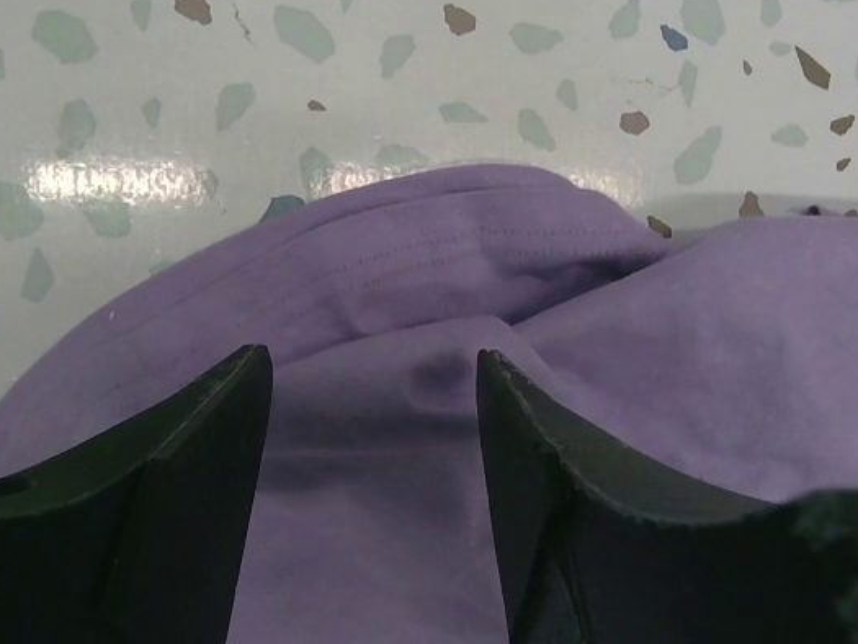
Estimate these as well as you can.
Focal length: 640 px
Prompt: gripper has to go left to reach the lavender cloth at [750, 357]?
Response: no

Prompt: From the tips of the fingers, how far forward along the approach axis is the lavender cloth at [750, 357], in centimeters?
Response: Roughly 1.4 cm.

